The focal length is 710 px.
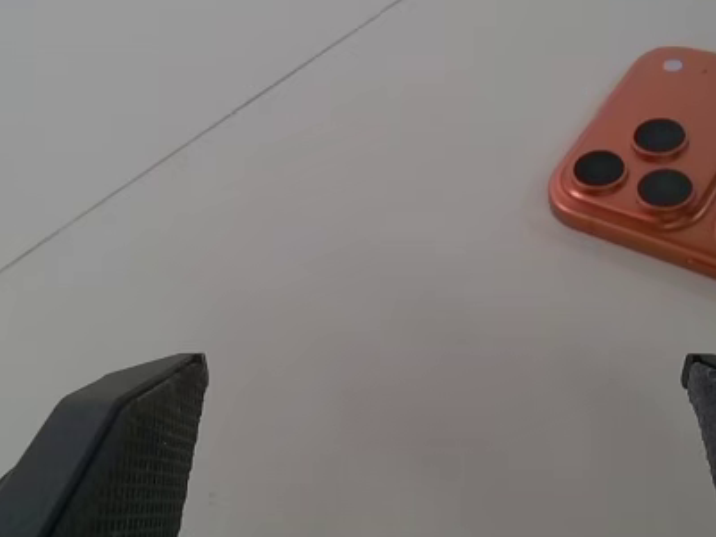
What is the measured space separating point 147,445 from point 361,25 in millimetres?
253

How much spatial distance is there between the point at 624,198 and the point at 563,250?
22mm

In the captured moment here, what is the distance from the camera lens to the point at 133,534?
72 millimetres

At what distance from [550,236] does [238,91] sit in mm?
151

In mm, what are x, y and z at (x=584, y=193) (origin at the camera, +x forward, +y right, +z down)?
(201, 65, -21)

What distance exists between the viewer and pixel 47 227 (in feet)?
0.897

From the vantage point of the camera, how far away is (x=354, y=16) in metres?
0.305

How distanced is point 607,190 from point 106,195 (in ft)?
0.605

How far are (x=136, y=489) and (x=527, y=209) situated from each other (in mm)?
164

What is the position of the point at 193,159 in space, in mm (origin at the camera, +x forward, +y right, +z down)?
(273, -62, -41)

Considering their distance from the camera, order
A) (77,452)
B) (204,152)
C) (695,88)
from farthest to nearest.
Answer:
(204,152) > (695,88) > (77,452)

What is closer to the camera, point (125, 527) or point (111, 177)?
point (125, 527)

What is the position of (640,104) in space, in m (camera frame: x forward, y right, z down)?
(0.215, 0.086, -0.050)

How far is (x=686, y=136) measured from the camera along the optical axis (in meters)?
0.201

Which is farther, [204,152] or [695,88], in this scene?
[204,152]

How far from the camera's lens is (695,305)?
0.177 meters

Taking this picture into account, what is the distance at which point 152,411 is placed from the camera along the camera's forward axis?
8.2 centimetres

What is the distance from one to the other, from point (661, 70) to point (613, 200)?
55 mm

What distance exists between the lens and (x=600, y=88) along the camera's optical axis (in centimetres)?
23.6

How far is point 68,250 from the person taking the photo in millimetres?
261

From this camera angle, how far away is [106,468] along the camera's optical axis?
6.8 centimetres

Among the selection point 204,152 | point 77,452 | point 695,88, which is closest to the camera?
point 77,452
